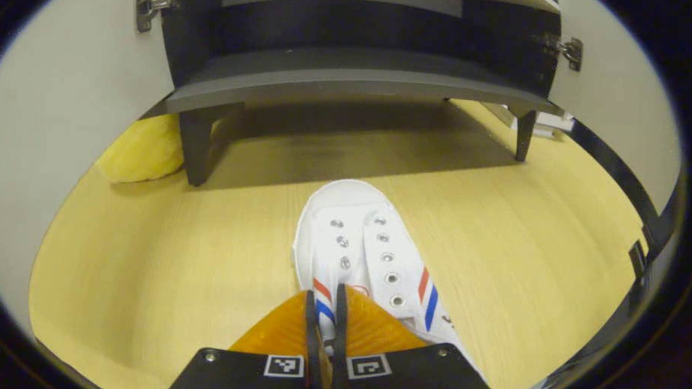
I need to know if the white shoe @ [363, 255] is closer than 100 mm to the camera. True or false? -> false
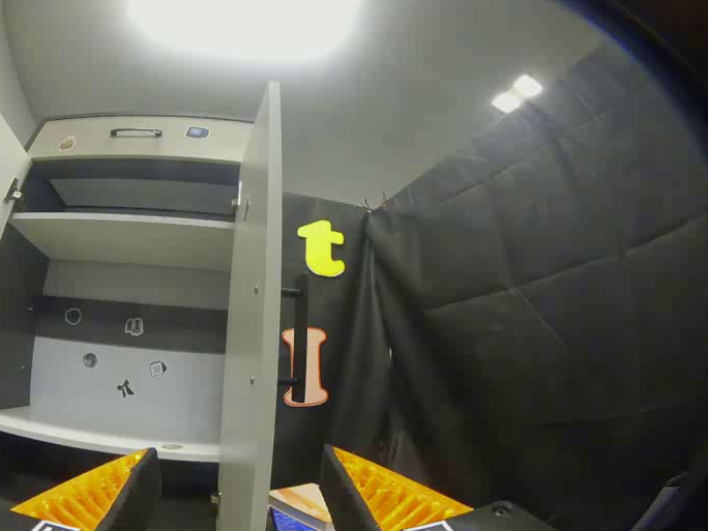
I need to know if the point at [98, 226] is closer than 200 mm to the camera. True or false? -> false
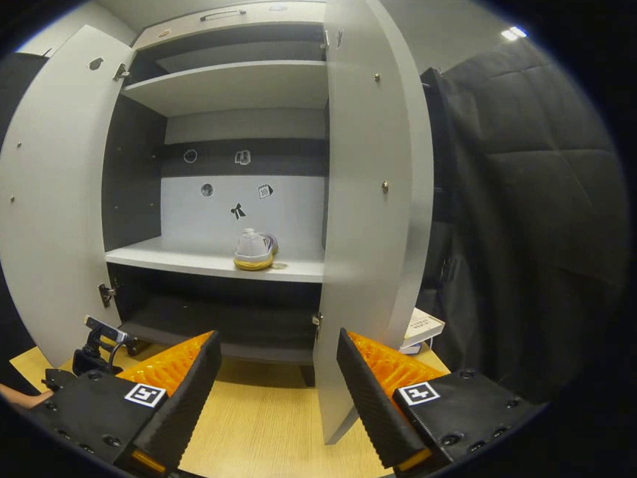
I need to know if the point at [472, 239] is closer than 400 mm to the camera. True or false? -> false
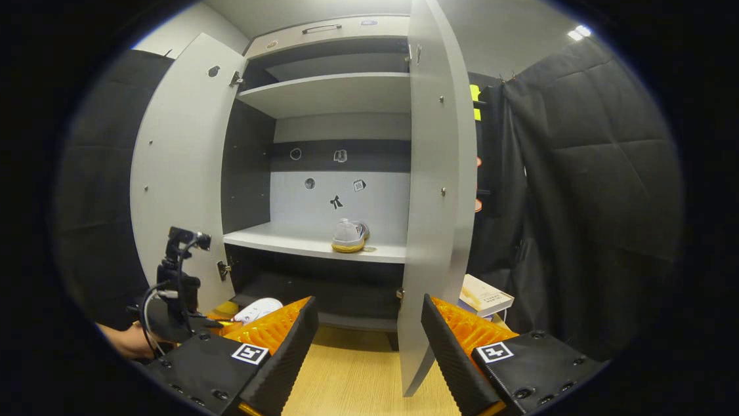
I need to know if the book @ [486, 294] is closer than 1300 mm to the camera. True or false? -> true
